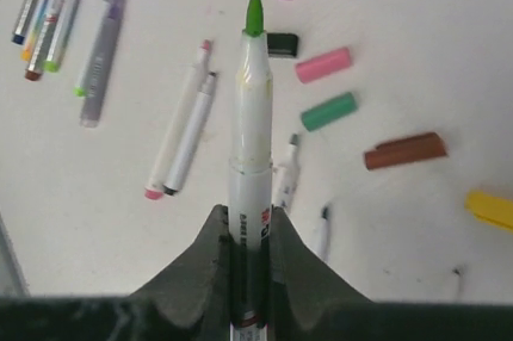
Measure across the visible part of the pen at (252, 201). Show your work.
Actual span ≈ 1.0 cm
Edge pixels: (229, 201), (270, 202)
Apparent span = √((270 − 229)² + (202 − 201)²) = 41 px
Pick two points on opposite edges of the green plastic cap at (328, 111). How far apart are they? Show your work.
Actual span ≈ 3.2 cm
Edge pixels: (303, 124), (355, 99)
Apparent span = √((355 − 303)² + (124 − 99)²) = 58 px
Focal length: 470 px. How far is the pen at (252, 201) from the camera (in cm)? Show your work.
Depth = focal length × actual span / apparent span = 470 × 1.0 / 41 = 11.5 cm
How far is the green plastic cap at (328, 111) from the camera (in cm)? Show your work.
Depth = focal length × actual span / apparent span = 470 × 3.2 / 58 = 25.9 cm
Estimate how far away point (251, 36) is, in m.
0.109
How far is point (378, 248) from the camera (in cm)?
25.4
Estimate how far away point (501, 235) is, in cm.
22.9
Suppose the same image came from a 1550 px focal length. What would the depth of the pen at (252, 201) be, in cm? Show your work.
Depth = focal length × actual span / apparent span = 1550 × 1.0 / 41 = 37.8 cm
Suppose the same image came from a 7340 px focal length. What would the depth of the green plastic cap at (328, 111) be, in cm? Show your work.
Depth = focal length × actual span / apparent span = 7340 × 3.2 / 58 = 405.0 cm
